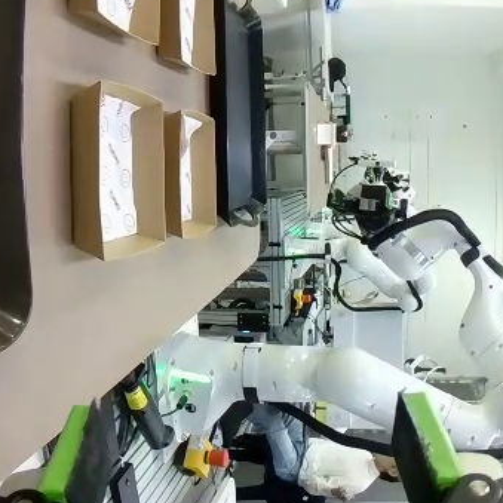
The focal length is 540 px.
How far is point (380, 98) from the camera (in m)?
4.77
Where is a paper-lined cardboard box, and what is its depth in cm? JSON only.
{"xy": [117, 126], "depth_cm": 49.1}
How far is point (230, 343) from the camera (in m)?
1.03
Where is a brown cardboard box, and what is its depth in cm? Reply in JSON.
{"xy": [88, 189], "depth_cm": 41.0}
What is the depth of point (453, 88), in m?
4.59
